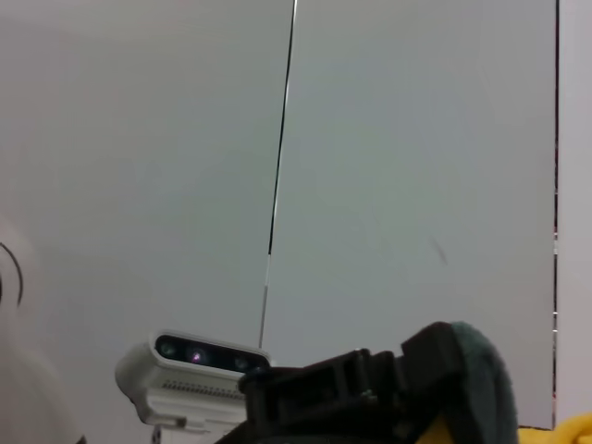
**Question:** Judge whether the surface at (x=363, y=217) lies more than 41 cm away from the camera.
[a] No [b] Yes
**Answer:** b

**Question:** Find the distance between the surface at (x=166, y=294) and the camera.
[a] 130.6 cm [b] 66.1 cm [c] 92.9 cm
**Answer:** b

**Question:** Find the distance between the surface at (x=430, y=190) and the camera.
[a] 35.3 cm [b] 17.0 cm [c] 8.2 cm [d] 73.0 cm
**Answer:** d

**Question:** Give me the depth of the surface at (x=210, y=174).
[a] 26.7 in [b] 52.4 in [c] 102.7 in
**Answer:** a

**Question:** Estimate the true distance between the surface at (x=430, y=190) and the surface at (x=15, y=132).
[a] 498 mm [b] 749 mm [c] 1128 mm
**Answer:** a

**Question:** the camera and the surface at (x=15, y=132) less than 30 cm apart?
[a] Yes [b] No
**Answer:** b

